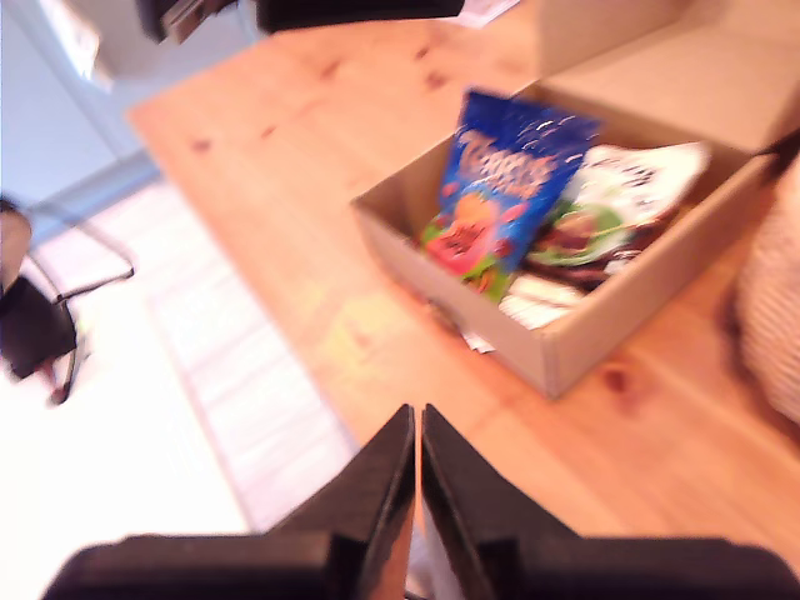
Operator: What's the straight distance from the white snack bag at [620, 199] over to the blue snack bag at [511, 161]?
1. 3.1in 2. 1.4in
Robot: 1. 3.1in
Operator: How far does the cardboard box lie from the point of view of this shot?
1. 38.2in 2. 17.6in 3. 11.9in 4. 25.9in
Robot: 2. 17.6in
